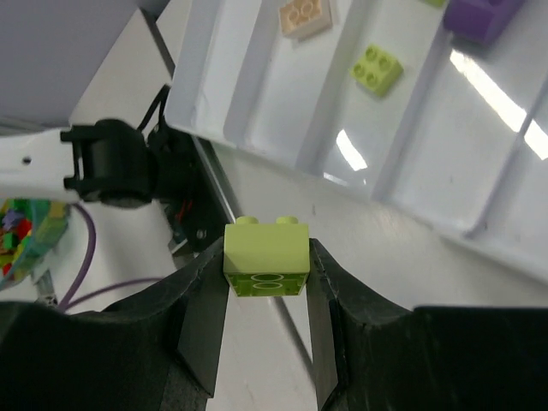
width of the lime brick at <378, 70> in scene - 1.4 inches.
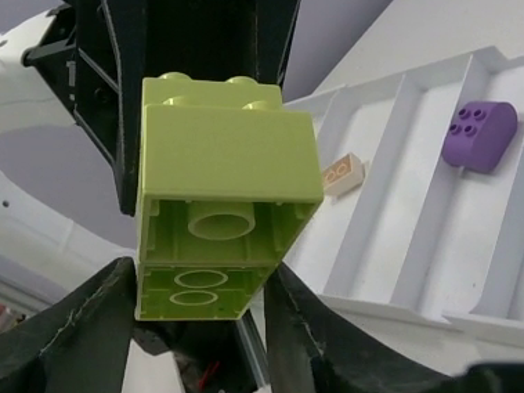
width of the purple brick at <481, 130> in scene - 2.0 inches.
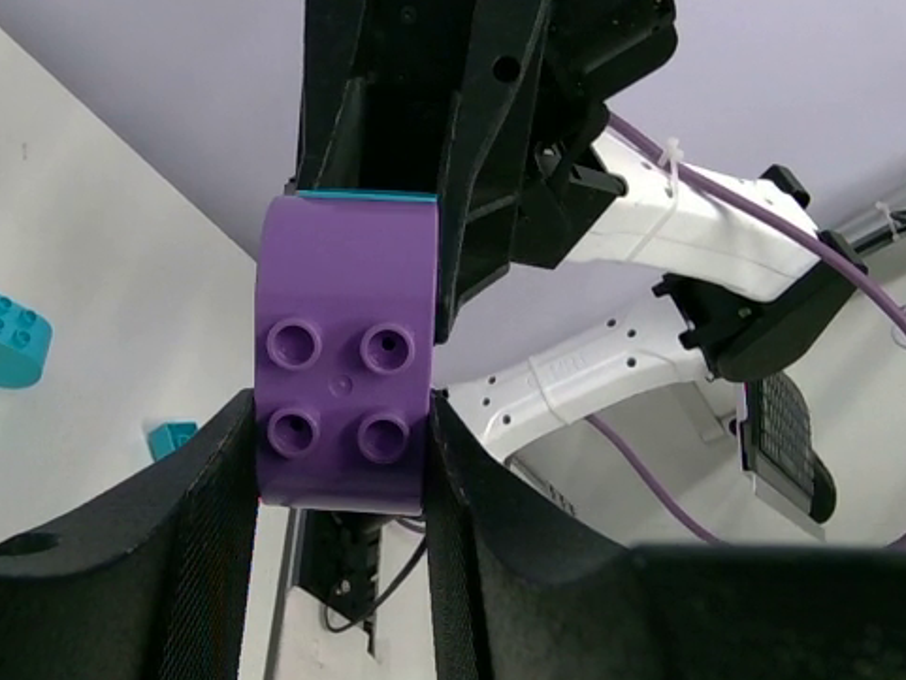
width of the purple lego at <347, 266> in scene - 1.2 inches.
